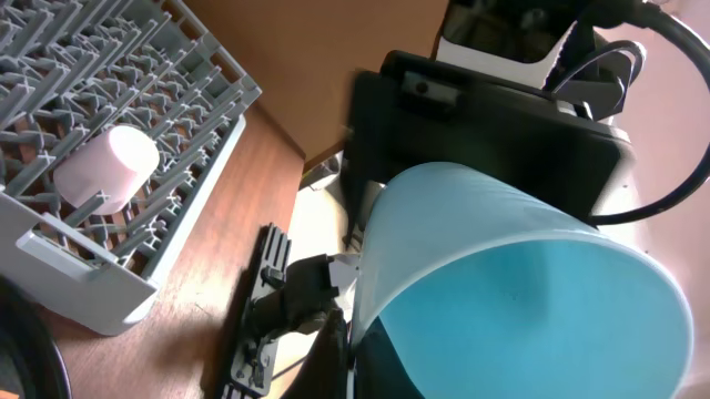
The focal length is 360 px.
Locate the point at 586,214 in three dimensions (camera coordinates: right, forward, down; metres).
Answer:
(0.102, 0.158, 0.006)

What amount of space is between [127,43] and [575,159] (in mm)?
612

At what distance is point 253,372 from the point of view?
472mm

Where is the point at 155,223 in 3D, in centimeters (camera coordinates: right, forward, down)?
(-26.1, 46.7, 3.0)

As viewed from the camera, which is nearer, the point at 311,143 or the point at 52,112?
the point at 52,112

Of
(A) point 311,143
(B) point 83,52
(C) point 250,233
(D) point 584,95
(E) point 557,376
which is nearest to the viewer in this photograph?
(E) point 557,376

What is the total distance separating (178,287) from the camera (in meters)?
0.47

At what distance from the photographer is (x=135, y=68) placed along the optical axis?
55.1 cm

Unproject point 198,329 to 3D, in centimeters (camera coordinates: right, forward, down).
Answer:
(-20.6, 46.7, 16.9)

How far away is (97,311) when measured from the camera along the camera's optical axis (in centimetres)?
34.8

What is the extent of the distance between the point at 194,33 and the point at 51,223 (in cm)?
48.4

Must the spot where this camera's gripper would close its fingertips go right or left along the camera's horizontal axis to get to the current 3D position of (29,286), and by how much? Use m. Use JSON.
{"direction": "left", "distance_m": 0.294}

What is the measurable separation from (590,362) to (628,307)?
2.3cm

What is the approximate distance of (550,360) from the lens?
4.72 inches

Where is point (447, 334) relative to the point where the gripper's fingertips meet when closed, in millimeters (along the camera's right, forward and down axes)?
(35, 38, 16)

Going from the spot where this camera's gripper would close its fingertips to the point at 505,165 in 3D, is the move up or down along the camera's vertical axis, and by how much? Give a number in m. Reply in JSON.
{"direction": "up", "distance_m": 0.050}

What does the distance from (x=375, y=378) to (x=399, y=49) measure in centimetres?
81.9

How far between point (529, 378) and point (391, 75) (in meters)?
0.14

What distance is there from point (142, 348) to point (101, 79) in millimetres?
368

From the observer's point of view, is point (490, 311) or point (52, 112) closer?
point (490, 311)

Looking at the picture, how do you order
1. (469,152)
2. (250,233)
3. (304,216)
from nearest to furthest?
(469,152) → (250,233) → (304,216)

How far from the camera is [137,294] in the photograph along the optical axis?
338mm

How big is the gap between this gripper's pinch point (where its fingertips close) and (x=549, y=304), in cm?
7.6

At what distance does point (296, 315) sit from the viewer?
465 millimetres

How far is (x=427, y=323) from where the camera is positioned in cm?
13.5

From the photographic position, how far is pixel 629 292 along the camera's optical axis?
101 millimetres
